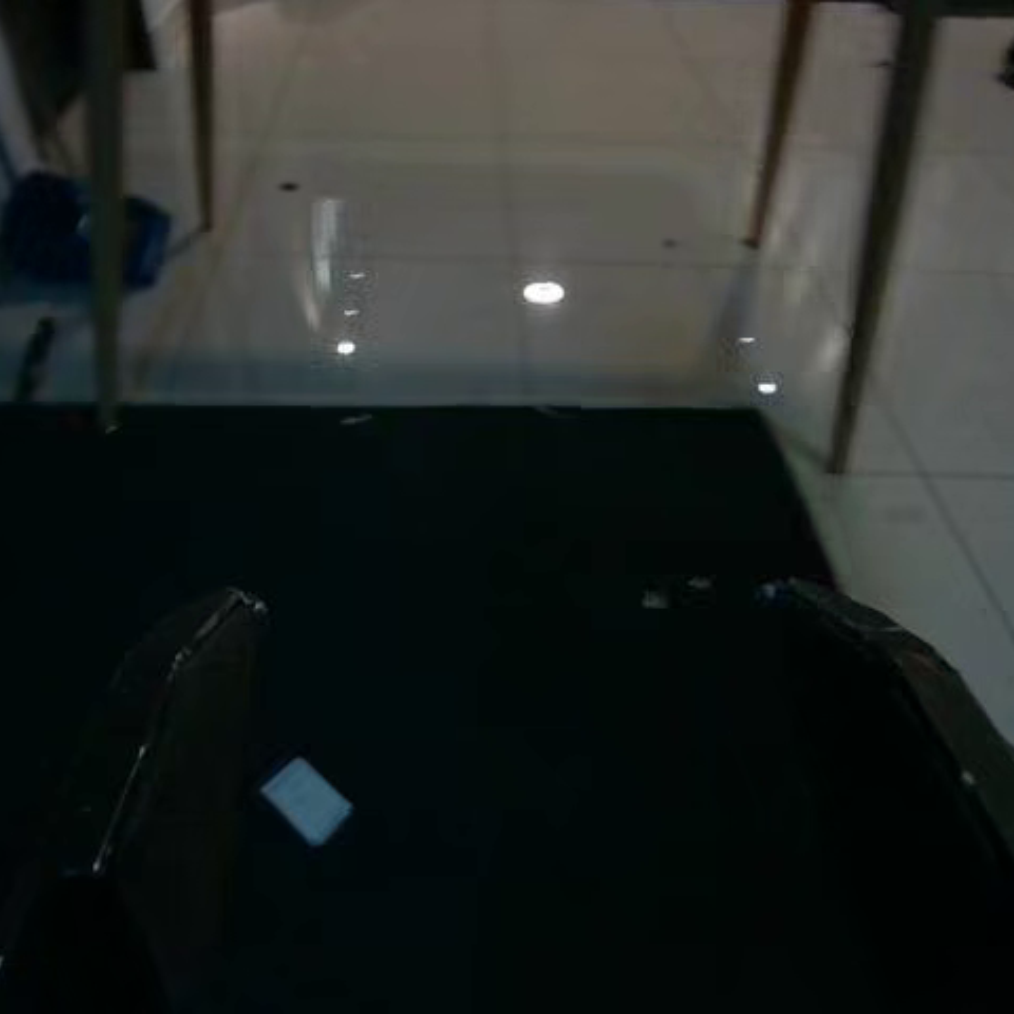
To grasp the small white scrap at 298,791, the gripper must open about 0.05 m.
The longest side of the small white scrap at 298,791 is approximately 0.08 m.
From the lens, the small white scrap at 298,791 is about 0.86 m away.
